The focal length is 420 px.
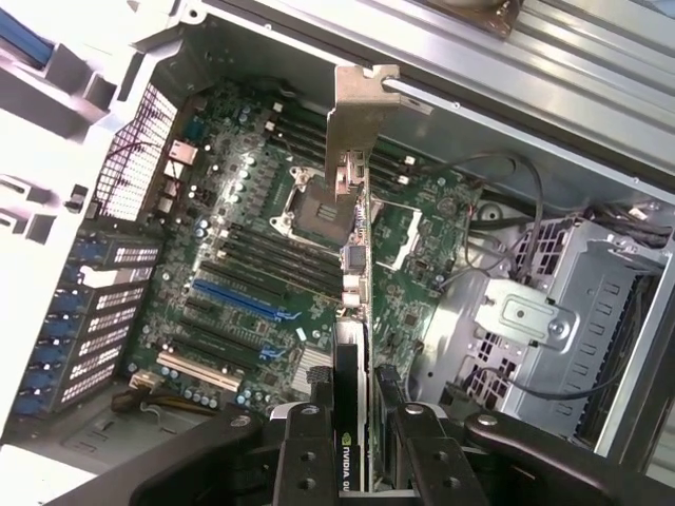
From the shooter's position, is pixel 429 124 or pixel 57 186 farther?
pixel 57 186

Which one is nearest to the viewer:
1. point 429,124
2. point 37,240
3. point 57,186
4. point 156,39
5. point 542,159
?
point 156,39

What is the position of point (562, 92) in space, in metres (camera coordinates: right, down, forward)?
(0.254, -0.186, 0.461)

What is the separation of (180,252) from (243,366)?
13.3 cm

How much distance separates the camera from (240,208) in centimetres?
42.4

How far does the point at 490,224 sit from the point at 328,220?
176 mm

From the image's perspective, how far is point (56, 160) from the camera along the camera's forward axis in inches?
17.00

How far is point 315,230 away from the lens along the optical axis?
0.426 meters

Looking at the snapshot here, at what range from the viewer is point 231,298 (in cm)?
42.2

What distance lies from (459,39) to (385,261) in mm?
261

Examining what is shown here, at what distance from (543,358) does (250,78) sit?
37.3 centimetres

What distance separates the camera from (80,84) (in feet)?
1.422

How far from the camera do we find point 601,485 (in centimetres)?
7.7

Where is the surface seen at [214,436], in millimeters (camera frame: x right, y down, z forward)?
(-27, 40, 92)

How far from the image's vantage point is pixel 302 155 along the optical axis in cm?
42.5

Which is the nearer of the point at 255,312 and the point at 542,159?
the point at 542,159

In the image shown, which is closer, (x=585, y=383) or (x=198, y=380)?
(x=585, y=383)

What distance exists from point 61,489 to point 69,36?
1.433 ft

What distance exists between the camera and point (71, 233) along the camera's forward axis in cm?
27.4

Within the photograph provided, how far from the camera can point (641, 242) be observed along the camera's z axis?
336mm

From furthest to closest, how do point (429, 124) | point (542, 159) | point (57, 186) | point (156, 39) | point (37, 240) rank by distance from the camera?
point (57, 186), point (37, 240), point (429, 124), point (542, 159), point (156, 39)

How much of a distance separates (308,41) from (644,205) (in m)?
0.287

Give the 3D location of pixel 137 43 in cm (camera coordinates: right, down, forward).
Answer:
(-13.6, -14.6, 28.0)
